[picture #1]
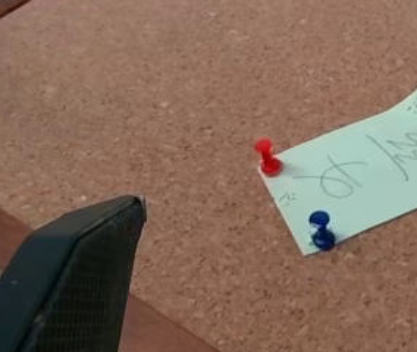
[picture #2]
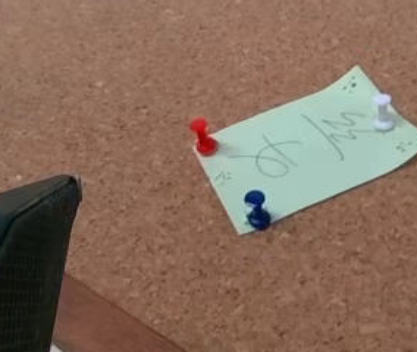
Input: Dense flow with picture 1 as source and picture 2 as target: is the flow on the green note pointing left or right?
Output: left
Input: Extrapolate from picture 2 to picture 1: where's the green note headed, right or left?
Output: right
